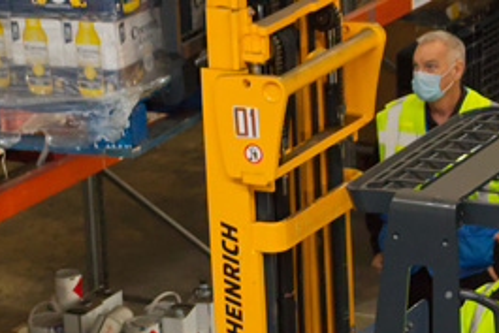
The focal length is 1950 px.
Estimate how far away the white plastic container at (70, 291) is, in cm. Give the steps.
Edges: (67, 268), (67, 309)
True size ≈ 21.4 cm
Apparent size = 309 − 268 = 41 px
Depth = focal length × true size ÷ apparent size = 1950 × 21.4 ÷ 41 = 1017.8 cm
